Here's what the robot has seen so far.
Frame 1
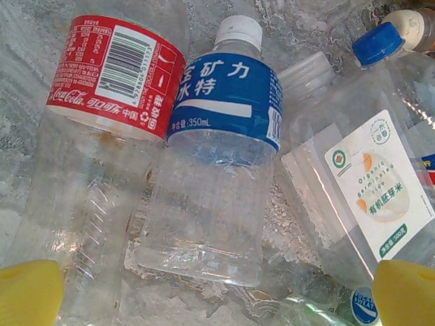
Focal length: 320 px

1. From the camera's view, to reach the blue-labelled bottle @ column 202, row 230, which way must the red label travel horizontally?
Right.
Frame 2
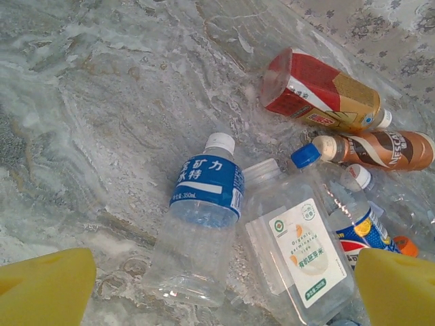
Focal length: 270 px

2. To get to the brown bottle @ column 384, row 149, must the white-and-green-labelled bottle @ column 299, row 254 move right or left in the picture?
Right.
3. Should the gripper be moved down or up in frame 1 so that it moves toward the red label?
Up.
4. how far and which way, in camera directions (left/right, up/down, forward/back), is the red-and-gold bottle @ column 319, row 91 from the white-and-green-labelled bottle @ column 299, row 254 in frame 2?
Right 0.035 meters, up 0.167 meters, forward 0.043 meters.
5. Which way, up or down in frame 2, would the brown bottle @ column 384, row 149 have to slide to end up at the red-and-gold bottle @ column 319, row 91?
Up.
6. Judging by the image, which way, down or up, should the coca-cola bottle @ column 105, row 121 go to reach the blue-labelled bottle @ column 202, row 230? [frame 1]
Down.
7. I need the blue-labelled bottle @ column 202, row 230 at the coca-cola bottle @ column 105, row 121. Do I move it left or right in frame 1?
Left.
